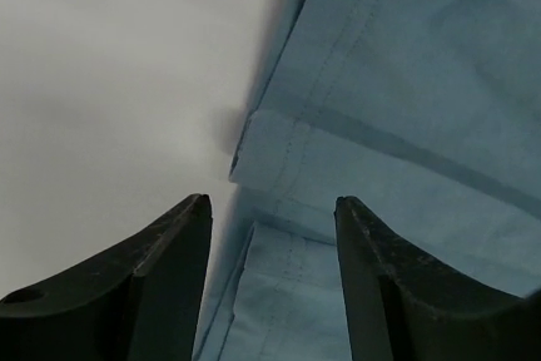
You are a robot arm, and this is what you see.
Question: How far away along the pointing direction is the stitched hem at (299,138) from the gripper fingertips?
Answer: 0.041 m.

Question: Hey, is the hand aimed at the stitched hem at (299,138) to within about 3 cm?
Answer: Yes.

